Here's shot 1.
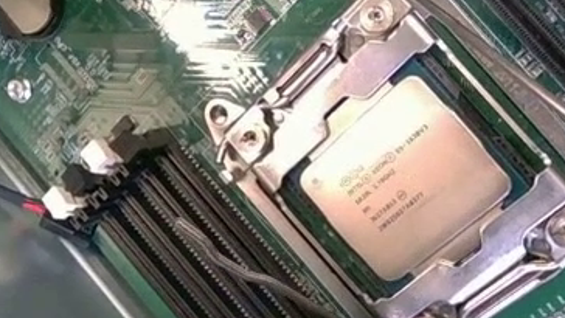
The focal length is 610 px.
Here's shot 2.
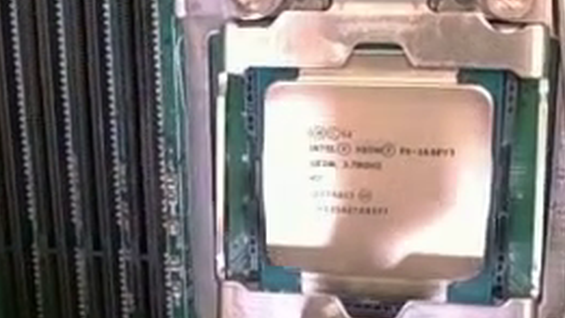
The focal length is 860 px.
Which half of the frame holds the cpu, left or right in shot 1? right
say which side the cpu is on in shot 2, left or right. right
